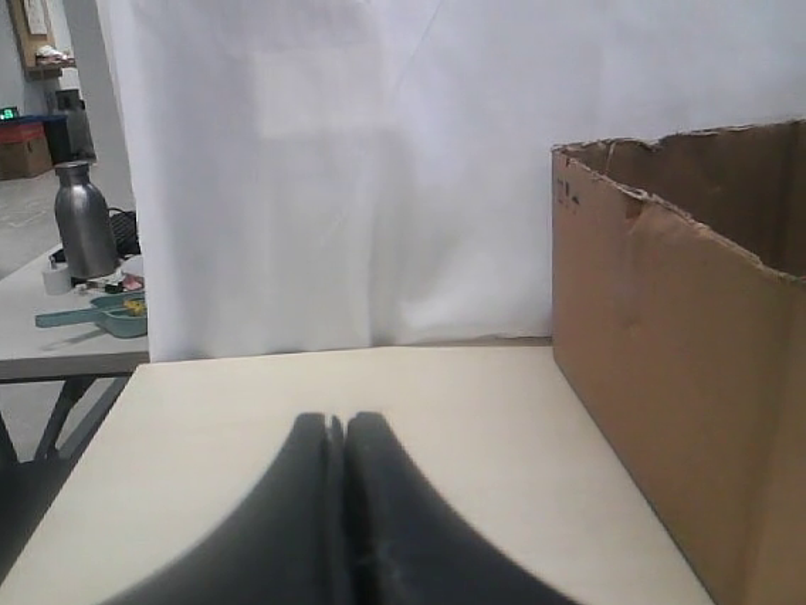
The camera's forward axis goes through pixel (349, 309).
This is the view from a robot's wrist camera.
### The camera defines the axes x right, y down, z forward. What's the position of the metal bottle relative to it in cm?
(-40.3, -14.7, 106.4)

